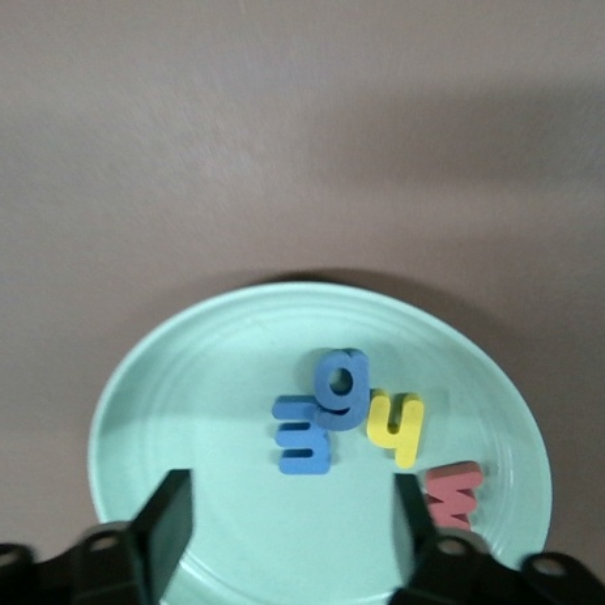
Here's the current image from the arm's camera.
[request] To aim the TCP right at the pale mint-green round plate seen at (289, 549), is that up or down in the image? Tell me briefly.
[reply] Down, as the camera sees it.
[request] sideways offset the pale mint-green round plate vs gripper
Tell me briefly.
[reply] Something like 7 millimeters left.
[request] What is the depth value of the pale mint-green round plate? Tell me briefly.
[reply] It's 253 millimeters away.
